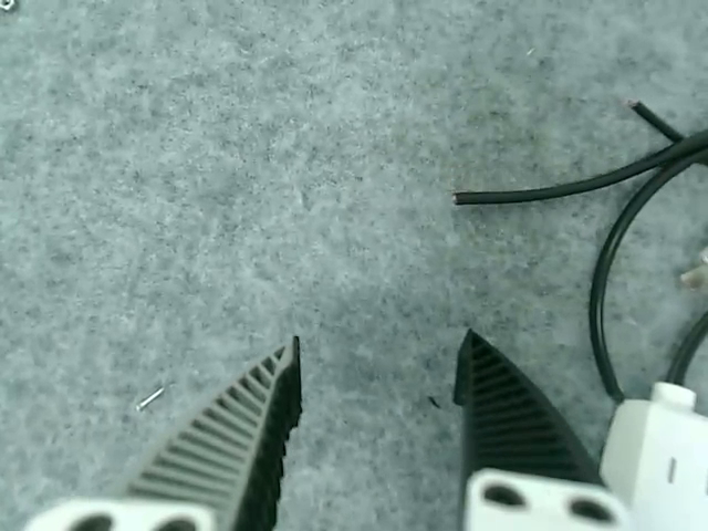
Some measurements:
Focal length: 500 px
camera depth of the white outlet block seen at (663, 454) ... 14.2 cm
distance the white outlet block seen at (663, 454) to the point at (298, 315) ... 11.4 cm
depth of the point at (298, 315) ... 16.1 cm
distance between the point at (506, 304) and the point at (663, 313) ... 5.3 cm
